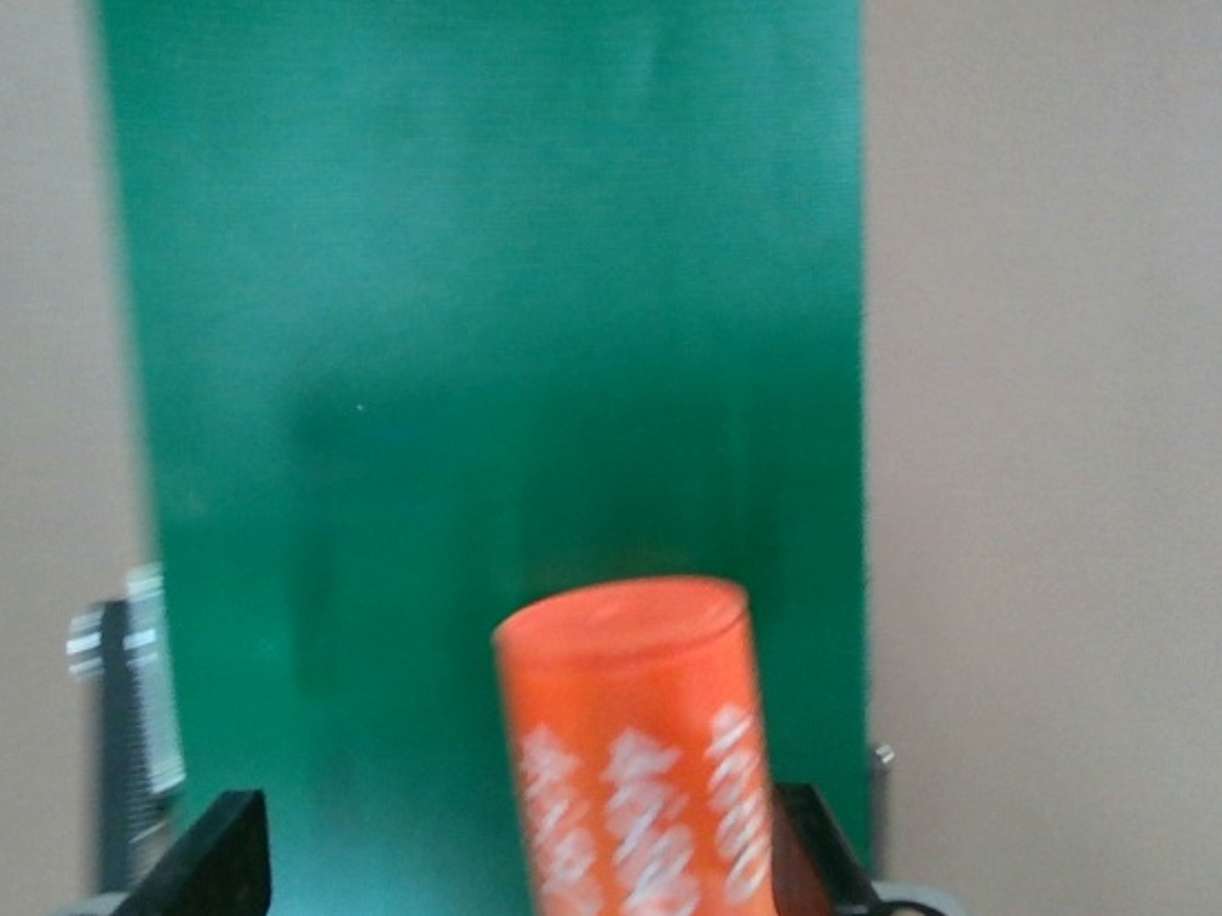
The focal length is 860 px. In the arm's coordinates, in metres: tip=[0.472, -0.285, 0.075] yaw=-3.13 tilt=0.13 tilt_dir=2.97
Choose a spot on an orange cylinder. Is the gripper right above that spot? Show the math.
Orange cylinder: pixel (639, 784)
Spot straight below the gripper: (525, 807)
Offset right in the picture ≈ 0.019 m
Offset up in the picture ≈ 0.012 m
Picture right, in the arm's axes = (cos(yaw), sin(yaw)) = (cos(-3.13), sin(-3.13)) = (-1.000, -0.012)
Picture up, in the arm's axes = (-sin(yaw), cos(yaw)) = (0.012, -1.000)
Move = offset right × picture right + offset up × picture up = 0.019 × (-1.000, -0.012) + 0.012 × (0.012, -1.000) = (-0.019, -0.012) m
Target = tip + move = (0.472, -0.285) + (-0.019, -0.012) = (0.453, -0.297) m
Length of the move = √((-0.019)² + (-0.012)²) = 0.022 m
Lined up (within 0.02 m)? 0.022 ≥ 0.02, so no
